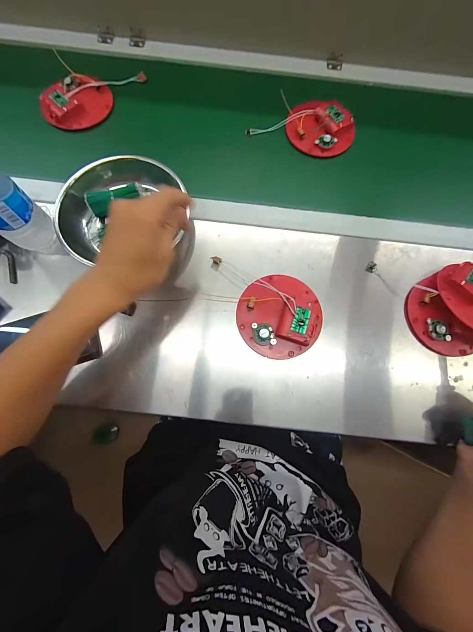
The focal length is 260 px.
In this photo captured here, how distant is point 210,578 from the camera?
220 millimetres

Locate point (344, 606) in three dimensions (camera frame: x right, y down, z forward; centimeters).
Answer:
(9.8, 26.4, 23.4)

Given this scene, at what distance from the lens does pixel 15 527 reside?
0.192 metres

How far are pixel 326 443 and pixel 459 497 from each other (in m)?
0.169

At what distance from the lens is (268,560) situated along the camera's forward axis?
26.8 centimetres

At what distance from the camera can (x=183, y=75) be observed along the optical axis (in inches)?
19.27

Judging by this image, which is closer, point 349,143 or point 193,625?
point 193,625

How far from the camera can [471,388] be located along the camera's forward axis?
14.40 inches

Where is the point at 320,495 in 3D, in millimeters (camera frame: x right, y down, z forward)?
(121, 257, 368)

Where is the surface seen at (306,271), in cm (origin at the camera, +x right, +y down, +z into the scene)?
(10.7, -6.8, 39.4)

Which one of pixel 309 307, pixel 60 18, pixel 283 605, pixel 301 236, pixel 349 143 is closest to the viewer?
pixel 283 605

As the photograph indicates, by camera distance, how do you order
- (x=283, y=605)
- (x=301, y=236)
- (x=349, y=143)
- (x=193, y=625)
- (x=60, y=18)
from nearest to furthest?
1. (x=193, y=625)
2. (x=283, y=605)
3. (x=301, y=236)
4. (x=349, y=143)
5. (x=60, y=18)

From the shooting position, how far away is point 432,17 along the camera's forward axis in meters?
0.709

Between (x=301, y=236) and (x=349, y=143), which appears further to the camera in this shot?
(x=349, y=143)

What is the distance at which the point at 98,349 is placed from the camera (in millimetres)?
358

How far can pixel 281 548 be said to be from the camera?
300 millimetres

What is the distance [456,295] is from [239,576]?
41.9 cm

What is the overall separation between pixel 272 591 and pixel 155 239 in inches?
13.24

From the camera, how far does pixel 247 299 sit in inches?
14.63

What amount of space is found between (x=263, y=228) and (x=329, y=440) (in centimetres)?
36.7

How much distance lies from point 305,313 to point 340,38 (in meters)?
1.140

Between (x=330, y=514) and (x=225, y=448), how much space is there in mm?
177

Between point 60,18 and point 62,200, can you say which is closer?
point 62,200
